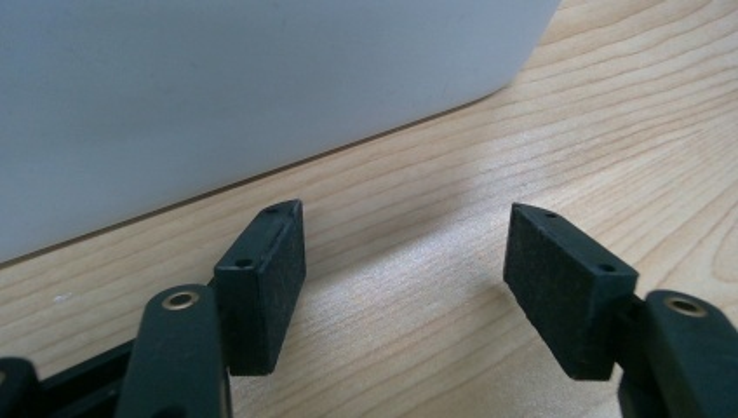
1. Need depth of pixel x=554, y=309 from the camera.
7.4 centimetres
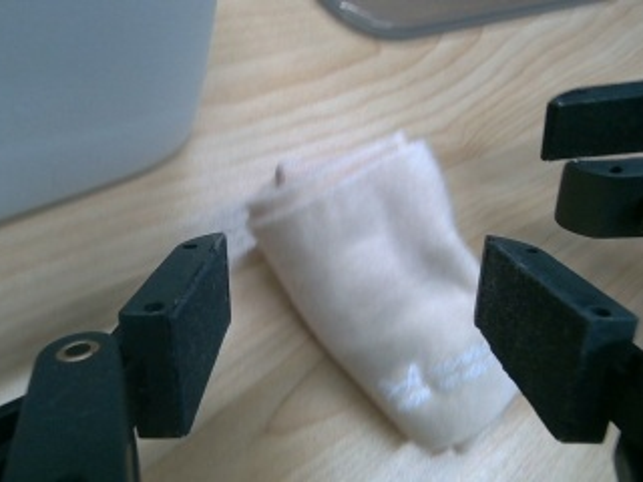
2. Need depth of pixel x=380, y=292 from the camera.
11.2 centimetres
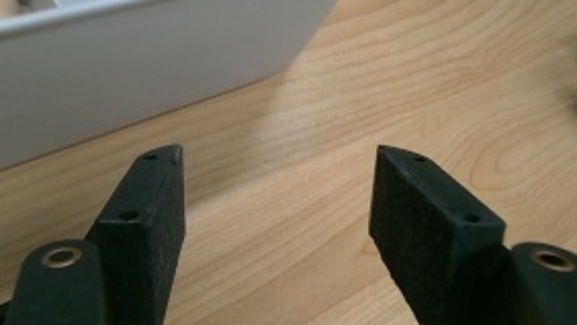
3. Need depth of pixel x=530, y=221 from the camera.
23.4 centimetres
